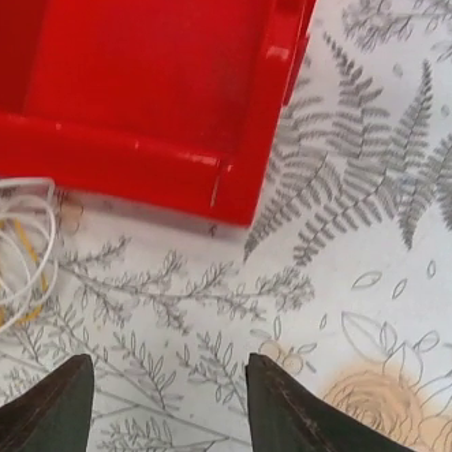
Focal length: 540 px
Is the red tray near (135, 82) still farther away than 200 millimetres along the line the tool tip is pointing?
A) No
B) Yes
A
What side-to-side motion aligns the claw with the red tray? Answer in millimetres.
16 millimetres left
